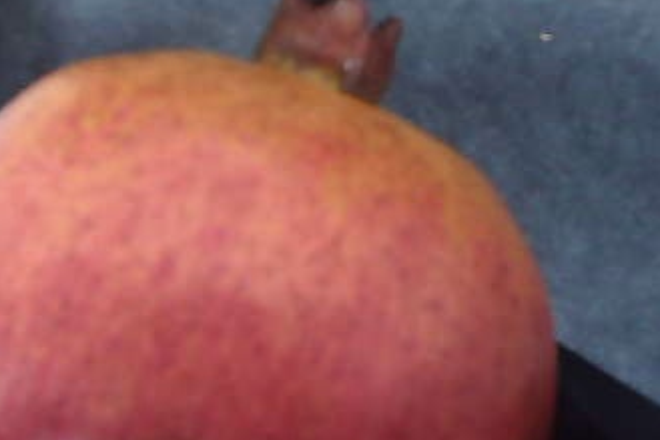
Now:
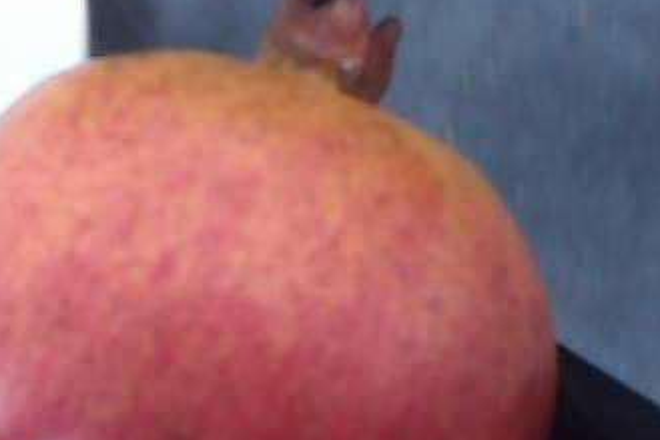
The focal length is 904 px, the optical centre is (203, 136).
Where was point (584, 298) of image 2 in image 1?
[630, 163]
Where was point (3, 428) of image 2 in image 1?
moved
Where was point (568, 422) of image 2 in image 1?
on the gripper
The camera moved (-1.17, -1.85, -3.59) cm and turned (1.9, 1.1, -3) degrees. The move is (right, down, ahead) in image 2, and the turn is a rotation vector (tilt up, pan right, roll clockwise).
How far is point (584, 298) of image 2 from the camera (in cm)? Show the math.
In image 1: (630, 163)
Lens distortion: small
With the camera's turn undone = (630, 163) rotated by (-1.9, -1.1, 3) degrees = (607, 214)
Disparity in y = 214 - 298 = -84 px
Pixels from centre = 214 - 136 = 78 px
Depth = (focal length × move down - pixels from centre × move ahead) / disparity = (904 × (-1.85) - 78 × (-3.59)) / (-84) = (-1672.4 - (-280.02)) / (-84) = -1392.38 / (-84) = 16.6 cm
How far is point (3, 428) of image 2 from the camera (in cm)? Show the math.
In image 1: it moved, so can't triangulate
Depth by eye ≈ 7.2 cm
